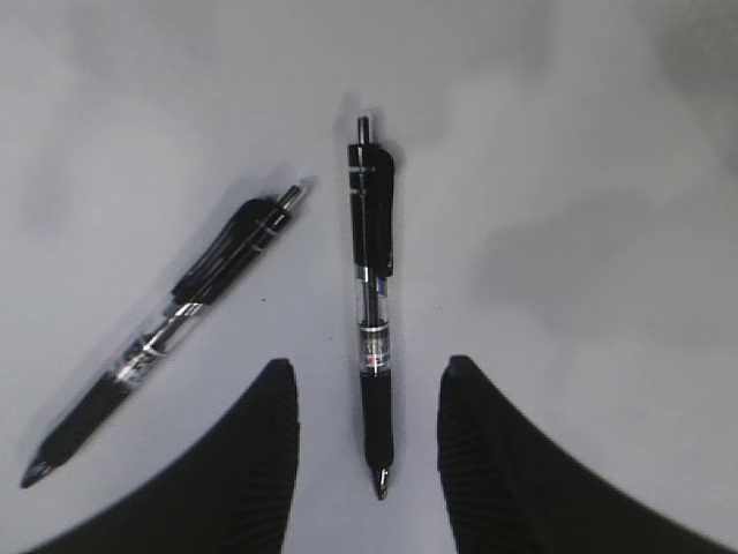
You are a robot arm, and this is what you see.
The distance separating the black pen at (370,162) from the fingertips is 9cm.
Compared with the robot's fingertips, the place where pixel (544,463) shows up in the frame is lower.
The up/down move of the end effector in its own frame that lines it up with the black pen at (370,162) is 2cm up.
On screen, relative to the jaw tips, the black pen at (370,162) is higher.
